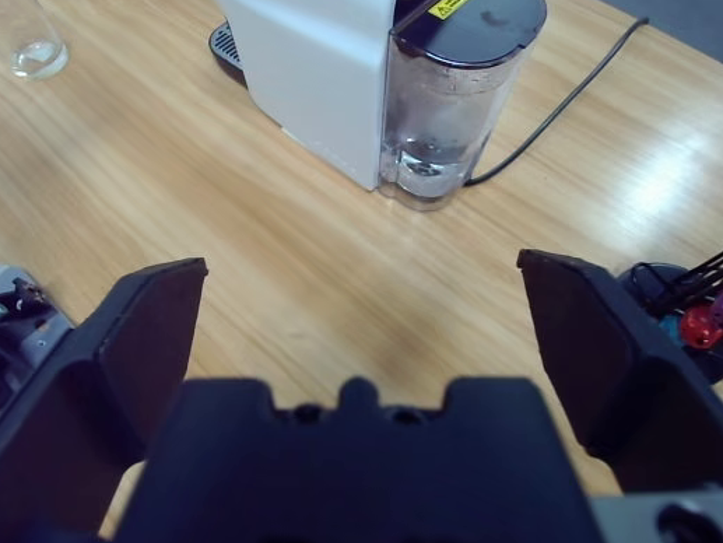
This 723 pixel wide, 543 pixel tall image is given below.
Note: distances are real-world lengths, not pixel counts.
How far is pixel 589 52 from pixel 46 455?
2.016 feet

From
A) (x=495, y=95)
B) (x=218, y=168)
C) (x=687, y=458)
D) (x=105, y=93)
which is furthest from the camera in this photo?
(x=105, y=93)

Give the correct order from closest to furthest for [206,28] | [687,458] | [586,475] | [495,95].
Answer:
[687,458] < [495,95] < [586,475] < [206,28]

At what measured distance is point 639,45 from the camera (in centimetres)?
50.7

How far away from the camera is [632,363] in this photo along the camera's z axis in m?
0.08

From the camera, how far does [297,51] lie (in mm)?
331

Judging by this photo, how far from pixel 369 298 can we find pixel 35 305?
27.7cm

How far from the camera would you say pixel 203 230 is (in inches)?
15.56

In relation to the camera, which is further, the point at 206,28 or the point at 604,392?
the point at 206,28

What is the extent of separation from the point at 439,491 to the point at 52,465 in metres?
0.07

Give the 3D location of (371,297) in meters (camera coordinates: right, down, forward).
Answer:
(0.009, 0.023, 0.369)

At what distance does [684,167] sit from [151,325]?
0.53 metres

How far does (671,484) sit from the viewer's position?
0.237 ft

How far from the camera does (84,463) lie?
3.03 inches

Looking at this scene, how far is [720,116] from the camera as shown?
46.2 cm

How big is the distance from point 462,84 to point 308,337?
22.3 cm

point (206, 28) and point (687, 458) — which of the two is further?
point (206, 28)

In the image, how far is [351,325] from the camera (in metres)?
0.36

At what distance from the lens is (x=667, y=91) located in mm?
477

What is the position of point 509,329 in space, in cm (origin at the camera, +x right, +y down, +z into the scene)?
(12.8, 5.0, 35.8)

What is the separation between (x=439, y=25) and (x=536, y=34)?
0.06m

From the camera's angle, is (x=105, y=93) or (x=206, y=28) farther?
(x=206, y=28)

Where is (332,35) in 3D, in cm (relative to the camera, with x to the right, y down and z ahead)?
(-2.0, -16.4, 29.2)
